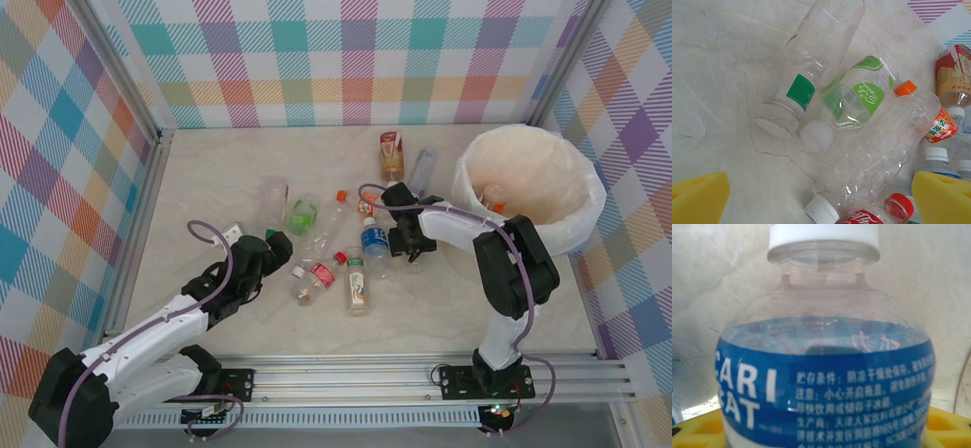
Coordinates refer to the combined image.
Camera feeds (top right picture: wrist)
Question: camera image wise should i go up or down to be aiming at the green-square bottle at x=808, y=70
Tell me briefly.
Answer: Up.

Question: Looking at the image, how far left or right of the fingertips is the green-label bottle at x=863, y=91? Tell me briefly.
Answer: 50mm to the right to line up with the green-label bottle at x=863, y=91.

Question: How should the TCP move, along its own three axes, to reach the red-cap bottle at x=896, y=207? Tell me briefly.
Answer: 93mm to the right, 127mm down and 79mm forward in the gripper frame.

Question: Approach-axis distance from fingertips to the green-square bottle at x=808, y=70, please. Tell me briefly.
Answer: I'd say 112mm.

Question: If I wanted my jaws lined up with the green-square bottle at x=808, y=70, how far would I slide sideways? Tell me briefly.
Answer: 11mm to the left.

